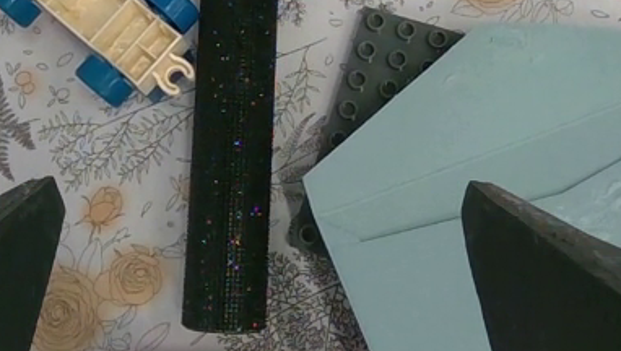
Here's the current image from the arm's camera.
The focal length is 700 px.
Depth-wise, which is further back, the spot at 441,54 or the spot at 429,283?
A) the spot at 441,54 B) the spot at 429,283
A) the spot at 441,54
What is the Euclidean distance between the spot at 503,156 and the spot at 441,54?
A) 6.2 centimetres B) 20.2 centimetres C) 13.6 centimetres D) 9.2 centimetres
A) 6.2 centimetres
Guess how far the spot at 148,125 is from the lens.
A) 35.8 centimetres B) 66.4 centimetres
A) 35.8 centimetres
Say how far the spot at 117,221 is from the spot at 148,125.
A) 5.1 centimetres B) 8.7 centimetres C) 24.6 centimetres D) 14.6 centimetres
A) 5.1 centimetres
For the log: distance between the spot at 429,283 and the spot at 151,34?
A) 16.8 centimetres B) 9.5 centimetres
A) 16.8 centimetres
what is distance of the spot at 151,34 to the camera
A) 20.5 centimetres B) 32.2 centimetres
B) 32.2 centimetres
